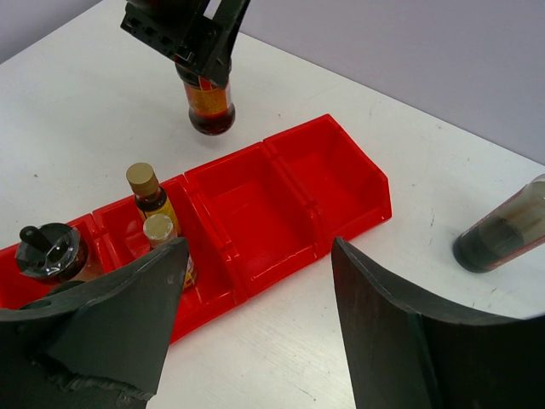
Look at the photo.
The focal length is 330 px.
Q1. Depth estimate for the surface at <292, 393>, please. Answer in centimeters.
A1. Roughly 39.3 centimeters.

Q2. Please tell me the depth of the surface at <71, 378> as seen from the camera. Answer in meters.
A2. Roughly 0.066 meters.

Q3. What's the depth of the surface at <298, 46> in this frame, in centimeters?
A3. Roughly 68.8 centimeters.

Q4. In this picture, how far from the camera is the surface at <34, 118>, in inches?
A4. Roughly 22.4 inches.

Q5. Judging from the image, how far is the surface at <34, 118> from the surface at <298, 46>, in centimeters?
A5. Roughly 51.2 centimeters.

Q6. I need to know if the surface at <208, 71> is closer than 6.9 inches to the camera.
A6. No.

